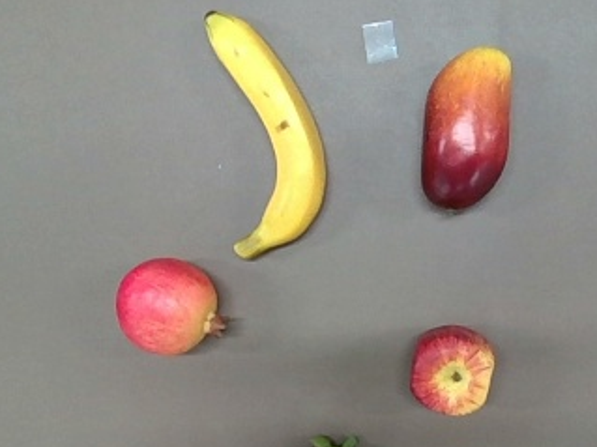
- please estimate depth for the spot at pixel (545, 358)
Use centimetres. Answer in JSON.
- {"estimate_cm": 58}
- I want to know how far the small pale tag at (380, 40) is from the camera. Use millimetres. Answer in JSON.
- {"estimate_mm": 580}
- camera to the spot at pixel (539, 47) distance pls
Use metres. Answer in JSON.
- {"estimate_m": 0.56}
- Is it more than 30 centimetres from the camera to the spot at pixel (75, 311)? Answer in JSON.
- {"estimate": true}
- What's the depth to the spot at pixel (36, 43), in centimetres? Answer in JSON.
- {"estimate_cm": 62}
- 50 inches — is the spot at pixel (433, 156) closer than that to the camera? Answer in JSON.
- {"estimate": true}
